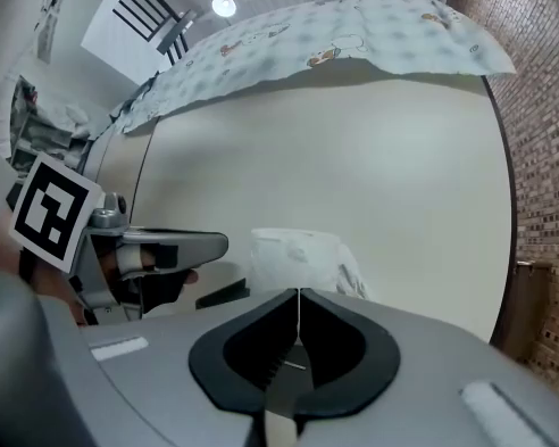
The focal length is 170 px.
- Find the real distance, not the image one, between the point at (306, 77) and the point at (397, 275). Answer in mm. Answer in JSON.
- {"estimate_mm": 372}
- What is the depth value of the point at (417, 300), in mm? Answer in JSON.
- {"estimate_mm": 174}
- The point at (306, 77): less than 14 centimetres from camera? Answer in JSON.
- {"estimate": false}
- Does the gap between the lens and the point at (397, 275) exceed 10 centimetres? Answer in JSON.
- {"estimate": true}
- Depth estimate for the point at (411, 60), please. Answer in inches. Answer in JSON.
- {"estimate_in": 6.6}
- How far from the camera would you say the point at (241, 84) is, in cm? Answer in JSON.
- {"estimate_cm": 30.7}
